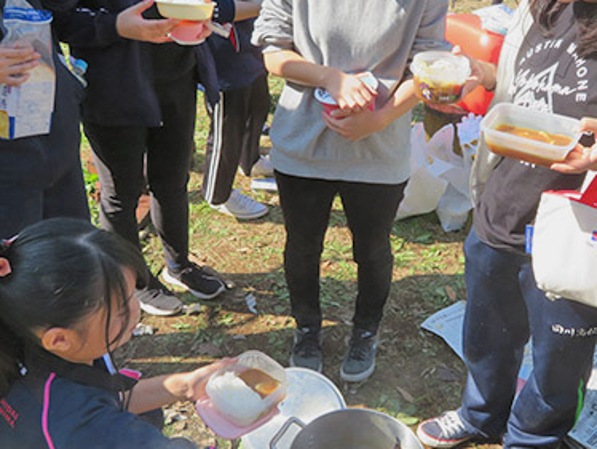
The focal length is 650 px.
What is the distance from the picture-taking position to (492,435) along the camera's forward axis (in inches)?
105

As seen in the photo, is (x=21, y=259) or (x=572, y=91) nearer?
(x=21, y=259)

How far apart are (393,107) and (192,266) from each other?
5.42ft

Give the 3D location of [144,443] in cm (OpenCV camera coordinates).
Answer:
(-33, 47, 145)

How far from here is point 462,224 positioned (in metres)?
4.15

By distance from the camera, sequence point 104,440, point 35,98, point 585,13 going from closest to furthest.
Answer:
point 104,440
point 585,13
point 35,98

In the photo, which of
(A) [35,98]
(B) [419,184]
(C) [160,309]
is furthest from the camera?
(B) [419,184]

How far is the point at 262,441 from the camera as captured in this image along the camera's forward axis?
2.50 meters

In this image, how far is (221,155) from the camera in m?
3.71

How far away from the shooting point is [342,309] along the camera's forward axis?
3.50 m

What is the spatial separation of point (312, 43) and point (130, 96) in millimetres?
800

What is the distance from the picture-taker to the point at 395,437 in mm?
2087

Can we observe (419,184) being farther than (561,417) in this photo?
Yes

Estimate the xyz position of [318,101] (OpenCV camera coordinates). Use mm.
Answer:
(76, -455, 2396)

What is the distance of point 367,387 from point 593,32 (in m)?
1.91

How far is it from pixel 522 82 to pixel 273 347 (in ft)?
6.04

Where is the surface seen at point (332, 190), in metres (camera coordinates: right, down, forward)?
(0.14, -0.13, 2.58)

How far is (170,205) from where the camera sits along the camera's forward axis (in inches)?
128

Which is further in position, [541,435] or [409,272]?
[409,272]

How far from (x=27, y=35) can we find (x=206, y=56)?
1.00 meters

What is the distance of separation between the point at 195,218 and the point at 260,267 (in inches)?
27.1

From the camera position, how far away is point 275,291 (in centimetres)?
363

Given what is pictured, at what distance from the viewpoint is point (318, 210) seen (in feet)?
8.59
